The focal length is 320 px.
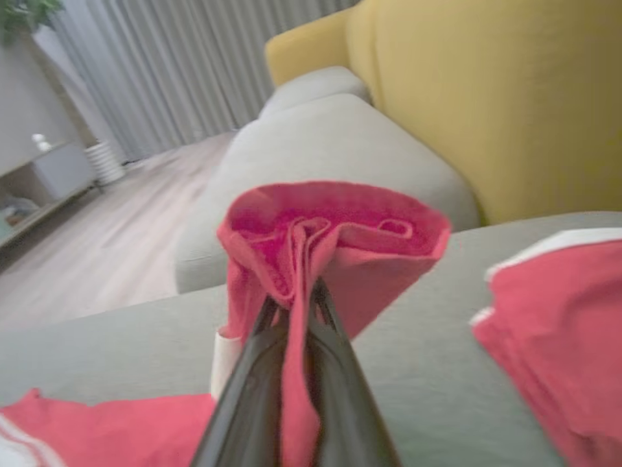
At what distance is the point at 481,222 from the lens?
1.806ft

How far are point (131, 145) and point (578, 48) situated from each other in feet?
13.09

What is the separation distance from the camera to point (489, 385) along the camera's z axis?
0.646 ft

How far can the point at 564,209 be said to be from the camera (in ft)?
1.47

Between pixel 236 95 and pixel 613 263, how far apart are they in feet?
11.66

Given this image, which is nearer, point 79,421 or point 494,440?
point 494,440

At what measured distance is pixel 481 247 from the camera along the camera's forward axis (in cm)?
32.6

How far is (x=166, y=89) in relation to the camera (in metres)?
3.28

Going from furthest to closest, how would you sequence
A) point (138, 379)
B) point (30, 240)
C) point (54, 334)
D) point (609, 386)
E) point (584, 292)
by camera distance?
point (30, 240)
point (54, 334)
point (138, 379)
point (584, 292)
point (609, 386)

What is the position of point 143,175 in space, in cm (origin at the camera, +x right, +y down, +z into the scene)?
(-152.8, -52.9, 288.9)

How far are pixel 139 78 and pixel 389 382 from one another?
3874 mm

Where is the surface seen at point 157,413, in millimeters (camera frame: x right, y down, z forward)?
(-115, 135, 223)

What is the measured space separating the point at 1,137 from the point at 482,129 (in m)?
3.16

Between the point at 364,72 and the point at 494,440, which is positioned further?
the point at 364,72

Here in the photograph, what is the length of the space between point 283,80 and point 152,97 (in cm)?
162.1

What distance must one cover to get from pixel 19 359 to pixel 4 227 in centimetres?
214.6

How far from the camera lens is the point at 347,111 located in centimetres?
105.5

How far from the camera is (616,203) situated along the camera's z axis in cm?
43.1

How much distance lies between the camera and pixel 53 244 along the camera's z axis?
197.5cm

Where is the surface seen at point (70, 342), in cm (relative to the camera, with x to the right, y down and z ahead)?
(-29.3, 13.3, 36.2)

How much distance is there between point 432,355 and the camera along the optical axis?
0.23m

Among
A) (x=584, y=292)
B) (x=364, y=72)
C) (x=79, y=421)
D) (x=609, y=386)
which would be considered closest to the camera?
(x=609, y=386)

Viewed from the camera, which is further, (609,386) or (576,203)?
(576,203)
